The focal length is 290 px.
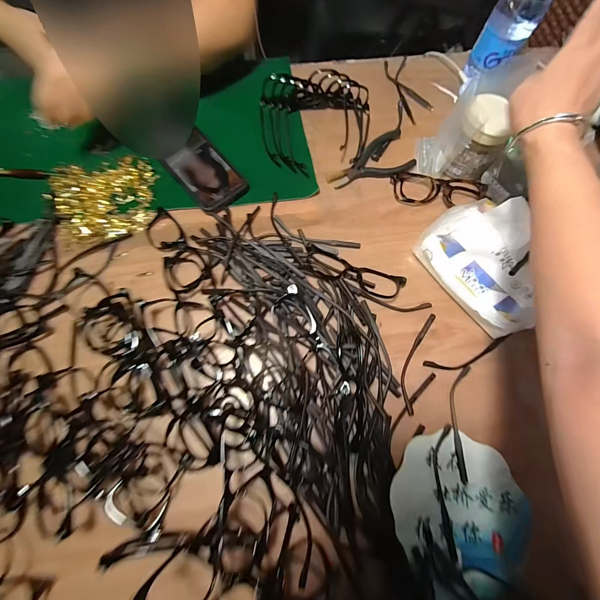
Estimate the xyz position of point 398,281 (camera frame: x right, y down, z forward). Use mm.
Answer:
(133, -24, 389)

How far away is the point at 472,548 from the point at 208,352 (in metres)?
0.36

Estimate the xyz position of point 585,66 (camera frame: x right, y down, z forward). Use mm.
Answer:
(258, -212, 261)

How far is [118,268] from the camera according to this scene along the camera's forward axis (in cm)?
38.8

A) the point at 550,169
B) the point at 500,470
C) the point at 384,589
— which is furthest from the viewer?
the point at 500,470

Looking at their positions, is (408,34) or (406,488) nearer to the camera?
(406,488)

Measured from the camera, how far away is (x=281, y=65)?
51.4 centimetres

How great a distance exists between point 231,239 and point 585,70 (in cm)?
40.3

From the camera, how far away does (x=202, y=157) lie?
1.405ft

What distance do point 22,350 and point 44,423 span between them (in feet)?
0.30

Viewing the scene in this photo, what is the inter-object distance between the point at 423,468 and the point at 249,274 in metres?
0.31

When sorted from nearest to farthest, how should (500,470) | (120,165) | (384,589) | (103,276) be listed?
(384,589) < (500,470) < (103,276) < (120,165)

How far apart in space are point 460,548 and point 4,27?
89.8cm

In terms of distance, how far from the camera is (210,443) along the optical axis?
12.07 inches

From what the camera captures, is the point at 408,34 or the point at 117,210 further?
the point at 408,34

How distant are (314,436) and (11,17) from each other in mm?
710

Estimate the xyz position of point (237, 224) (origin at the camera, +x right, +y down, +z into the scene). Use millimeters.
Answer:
(-89, -108, 412)

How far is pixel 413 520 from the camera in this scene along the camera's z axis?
302 mm

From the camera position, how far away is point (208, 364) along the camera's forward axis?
363mm

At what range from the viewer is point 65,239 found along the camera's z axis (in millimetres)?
394

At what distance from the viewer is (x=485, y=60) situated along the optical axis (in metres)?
0.49

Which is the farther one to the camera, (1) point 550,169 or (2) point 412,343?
(2) point 412,343

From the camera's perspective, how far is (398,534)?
0.952 ft
